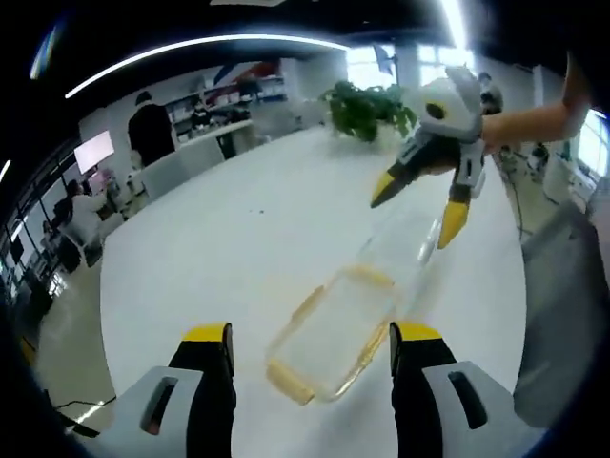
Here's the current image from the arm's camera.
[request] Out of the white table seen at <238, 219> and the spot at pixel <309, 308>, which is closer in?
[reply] It looks like the spot at pixel <309, 308> is nearer.
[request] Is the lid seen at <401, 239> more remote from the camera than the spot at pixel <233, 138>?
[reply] no
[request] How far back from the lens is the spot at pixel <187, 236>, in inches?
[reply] 17.3 inches or so.
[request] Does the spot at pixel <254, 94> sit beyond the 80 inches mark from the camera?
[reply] yes
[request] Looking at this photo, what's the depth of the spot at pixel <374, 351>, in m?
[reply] It's 0.192 meters away.
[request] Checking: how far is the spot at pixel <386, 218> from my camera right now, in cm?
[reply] The depth is 39.1 centimeters.
